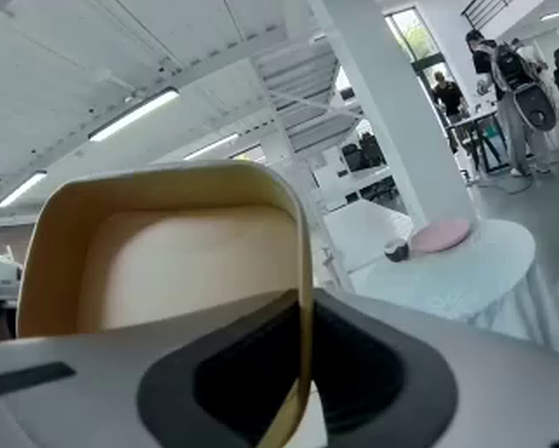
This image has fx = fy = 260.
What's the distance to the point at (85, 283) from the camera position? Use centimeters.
17.1 cm.
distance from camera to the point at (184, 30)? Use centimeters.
193.3 cm.
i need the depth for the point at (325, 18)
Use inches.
40.3 in.
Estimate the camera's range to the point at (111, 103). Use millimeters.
2596 mm.
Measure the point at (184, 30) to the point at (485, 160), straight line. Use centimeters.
380.3 cm.
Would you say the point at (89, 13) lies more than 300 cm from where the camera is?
No.
